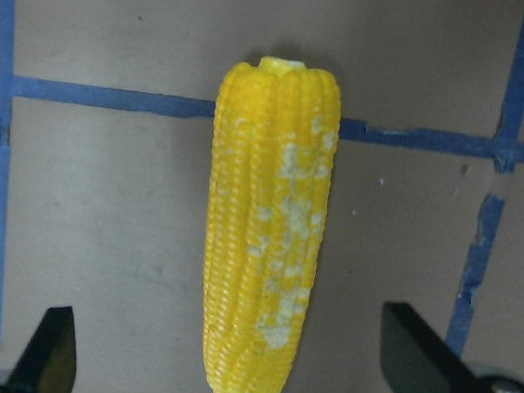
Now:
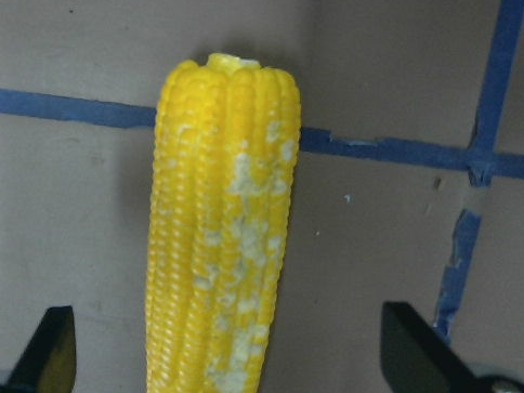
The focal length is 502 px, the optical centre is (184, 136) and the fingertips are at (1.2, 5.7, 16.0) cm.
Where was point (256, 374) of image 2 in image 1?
[298, 329]
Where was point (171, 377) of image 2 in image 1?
[226, 329]
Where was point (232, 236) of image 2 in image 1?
[281, 212]
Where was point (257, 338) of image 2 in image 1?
[300, 299]
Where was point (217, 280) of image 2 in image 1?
[267, 249]
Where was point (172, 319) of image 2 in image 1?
[228, 281]
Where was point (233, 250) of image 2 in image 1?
[281, 224]
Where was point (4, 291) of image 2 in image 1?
[80, 255]
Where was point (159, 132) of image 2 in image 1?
[218, 124]
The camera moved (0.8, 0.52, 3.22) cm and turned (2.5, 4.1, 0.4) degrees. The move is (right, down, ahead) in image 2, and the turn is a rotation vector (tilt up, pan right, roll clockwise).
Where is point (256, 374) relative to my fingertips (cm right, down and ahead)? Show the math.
Same point in image 1: (298, 329)
Lens distortion: small
Corrected for the turn = (298, 329) rotated by (-2.5, -4.1, -0.4) degrees = (264, 351)
Disparity in y = 351 − 374 = -23 px
Pixels from centre = 351 − 136 = 215 px
Depth = (focal length × move down − pixels from centre × move ahead) ÷ disparity = (502 × 0.52 − 215 × 3.22) ÷ (-23) = (261.04 − 692.3) ÷ (-23) = -431.26 ÷ (-23) = 18.8 cm
Right of the camera = (x − centre x) × depth ÷ focal length = (256 − 184) × 18.8 ÷ 502 = 2.7 cm
Down from the camera = (y − centre y) × depth ÷ focal length = (374 − 136) × 18.8 ÷ 502 = 8.9 cm
Offset = (right, down, depth) − fingertips = (2.7, 8.9, 18.8) − (1.2, 5.7, 16.0) = (1.5, 3.2, 2.8) cm
Between the fingers? no
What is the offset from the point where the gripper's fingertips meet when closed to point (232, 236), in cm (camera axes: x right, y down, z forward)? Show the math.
Same point in image 1: (281, 212)
Lens distortion: small
Corrected for the turn = (281, 212) rotated by (-2.5, -4.1, -0.4) degrees = (245, 233)
Disparity in x = 245 − 232 = 13 px
Pixels from centre = 245 − 184 = 61 px
Depth = (focal length × move right − pixels from centre × move ahead) ÷ disparity = (502 × 0.8 − 61 × 3.22) ÷ 13 = (401.6 − 196.42) ÷ 13 = 205.18 ÷ 13 = 15.8 cm
Right of the camera = (x − centre x) × depth ÷ focal length = (232 − 184) × 15.8 ÷ 502 = 1.5 cm
Down from the camera = (y − centre y) × depth ÷ focal length = (236 − 136) × 15.8 ÷ 502 = 3.1 cm
Offset = (right, down, depth) − fingertips = (1.5, 3.1, 15.8) − (1.2, 5.7, 16.0) = (0.3, -2.6, -0.2) cm
Between the fingers? no
